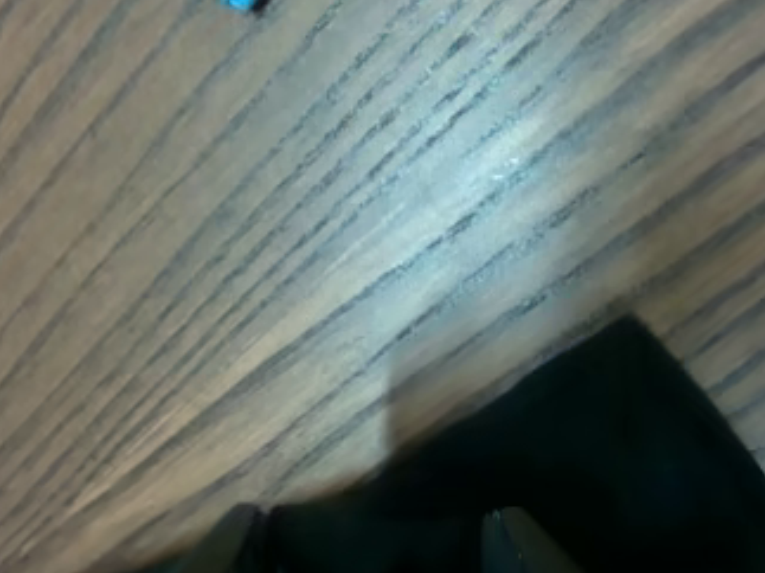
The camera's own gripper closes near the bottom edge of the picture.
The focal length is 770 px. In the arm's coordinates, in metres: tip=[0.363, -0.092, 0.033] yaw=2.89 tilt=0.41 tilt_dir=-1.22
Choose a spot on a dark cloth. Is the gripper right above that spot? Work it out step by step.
Dark cloth: pixel (562, 557)
Where the gripper would land: (430, 445)
Error right in the image ≈ 0.023 m
Error up in the image ≈ 0.007 m (as if seen from straight overhead; perspective puts the point's pixel below the landing spot)
Image right, in the arm's axes = (cos(yaw), sin(yaw)) = (cos(2.89), sin(2.89)) = (-0.969, 0.249)
Image up, in the arm's axes = (-sin(yaw), cos(yaw)) = (-0.249, -0.969)
Move = error right * image right + error up * image up = 0.023 * (-0.969, 0.249) + 0.007 * (-0.249, -0.969) = (-0.024, -0.001) m
Target = tip + move = (0.363, -0.092) + (-0.024, -0.001) = (0.339, -0.093) m
Distance to move = sqrt((-0.024)^2 + (-0.001)^2) = 0.024 m
Lined up (within 0.02 m)? 0.024 >= 0.02, so no
